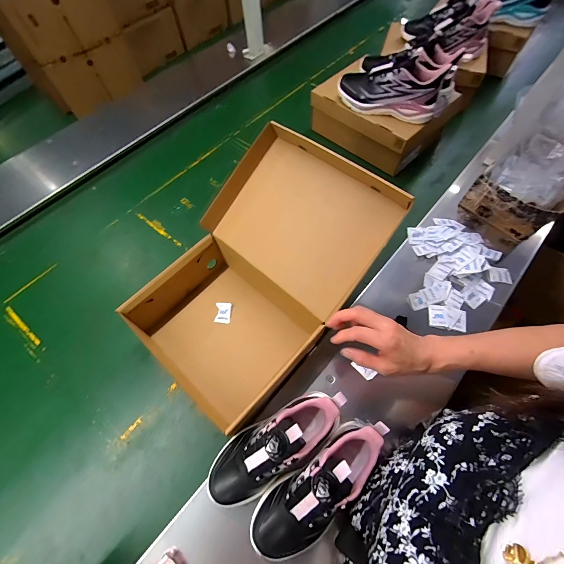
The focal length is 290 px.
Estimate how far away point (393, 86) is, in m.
0.650
